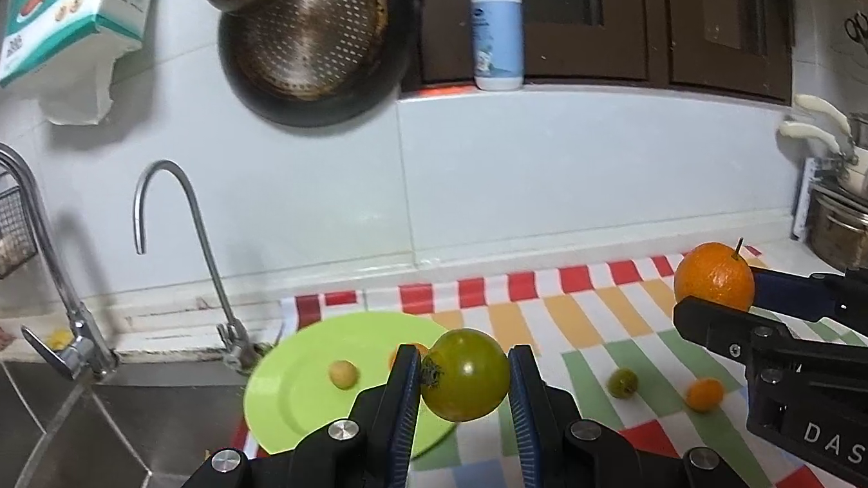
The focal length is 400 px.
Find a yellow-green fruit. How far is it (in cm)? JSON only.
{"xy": [466, 371], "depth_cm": 10.8}
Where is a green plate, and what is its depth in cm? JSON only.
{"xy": [291, 398], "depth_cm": 33.5}
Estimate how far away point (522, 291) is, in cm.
49.6
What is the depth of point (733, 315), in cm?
12.2
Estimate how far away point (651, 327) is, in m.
0.409
